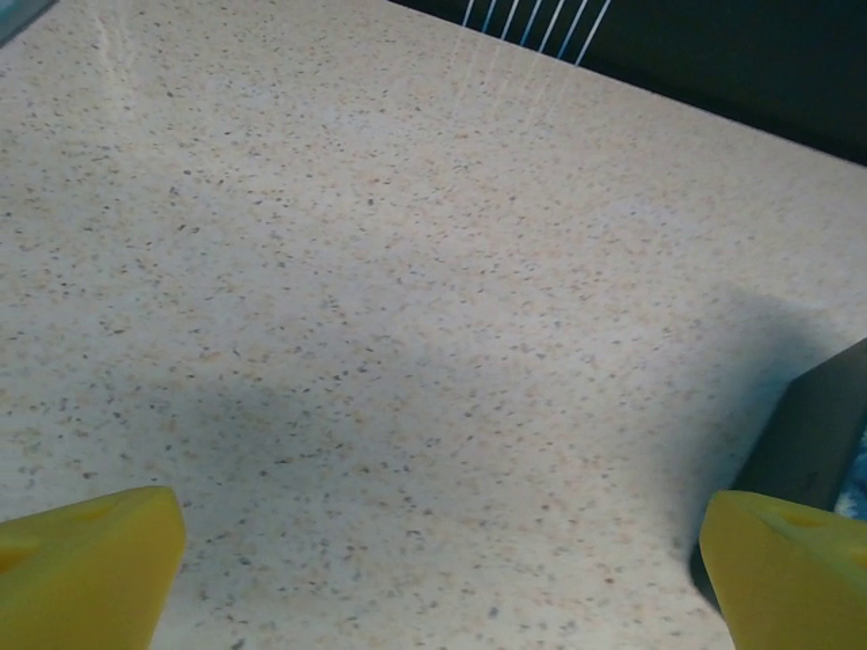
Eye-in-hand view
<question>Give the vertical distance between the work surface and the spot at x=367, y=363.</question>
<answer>Around 0.0 centimetres.</answer>
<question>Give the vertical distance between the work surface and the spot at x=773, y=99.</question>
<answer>Around 1.9 centimetres.</answer>
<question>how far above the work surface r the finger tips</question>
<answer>Around 12.2 centimetres.</answer>
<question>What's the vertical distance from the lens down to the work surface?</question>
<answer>Around 21.4 centimetres.</answer>
